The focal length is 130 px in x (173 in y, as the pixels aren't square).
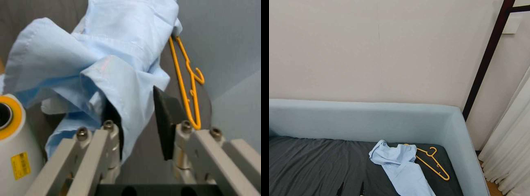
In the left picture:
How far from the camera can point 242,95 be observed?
0.52 m

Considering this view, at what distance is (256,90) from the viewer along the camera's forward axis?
0.48 meters

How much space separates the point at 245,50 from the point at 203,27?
17.0 centimetres

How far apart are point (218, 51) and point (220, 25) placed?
79 mm

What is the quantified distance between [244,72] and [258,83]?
59 millimetres

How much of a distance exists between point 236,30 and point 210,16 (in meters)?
0.10

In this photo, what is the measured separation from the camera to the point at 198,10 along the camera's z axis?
565 mm

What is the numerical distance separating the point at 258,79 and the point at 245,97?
0.06 m

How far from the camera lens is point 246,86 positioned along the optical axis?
20.46 inches

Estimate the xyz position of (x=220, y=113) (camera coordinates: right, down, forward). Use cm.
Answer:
(38.5, 4.7, 55.4)

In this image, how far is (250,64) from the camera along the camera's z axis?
51.1cm

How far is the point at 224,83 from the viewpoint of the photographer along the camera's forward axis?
1.903 feet

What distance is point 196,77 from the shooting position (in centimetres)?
52.4

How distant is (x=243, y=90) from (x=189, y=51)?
24.6 cm

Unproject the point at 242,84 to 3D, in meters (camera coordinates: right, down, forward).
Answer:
(0.465, -0.045, 0.537)

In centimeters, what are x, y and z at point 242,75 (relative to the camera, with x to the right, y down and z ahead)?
(46.2, -7.1, 53.4)

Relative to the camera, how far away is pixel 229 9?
19.94 inches

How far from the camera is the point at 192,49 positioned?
0.62 meters
